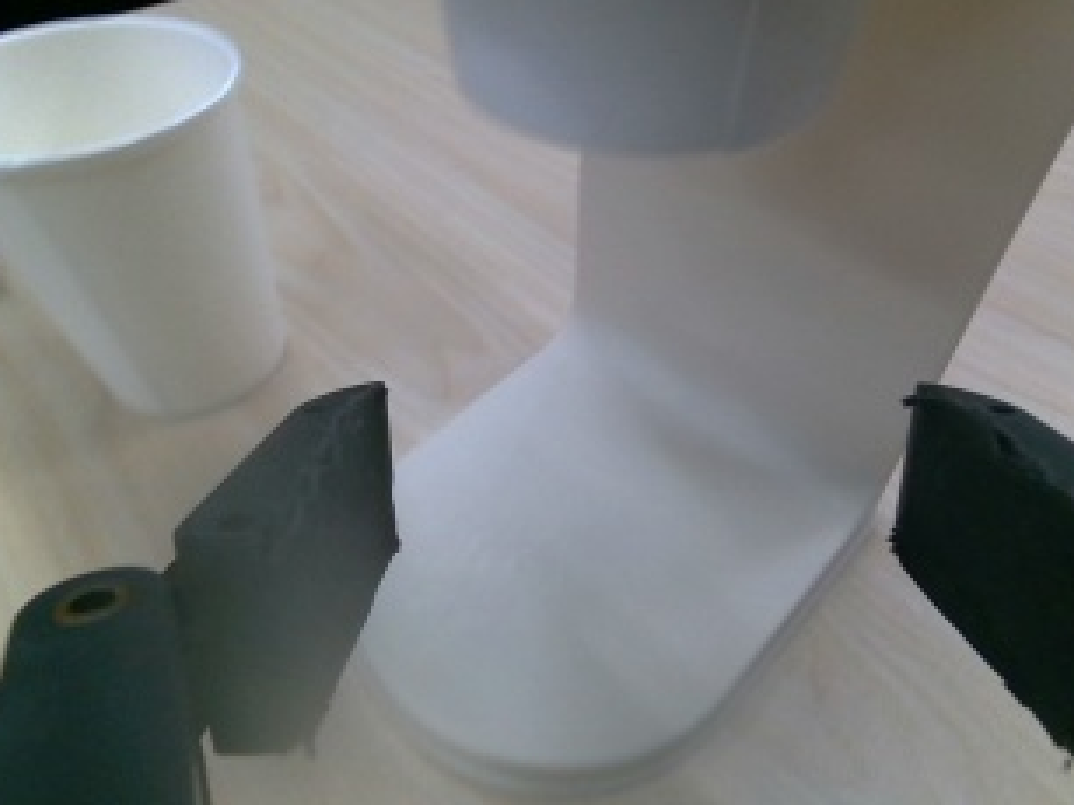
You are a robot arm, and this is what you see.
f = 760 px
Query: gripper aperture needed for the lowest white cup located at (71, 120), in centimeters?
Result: Approximately 7.0 centimeters.
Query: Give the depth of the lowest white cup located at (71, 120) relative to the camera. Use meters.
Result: Roughly 0.210 meters.
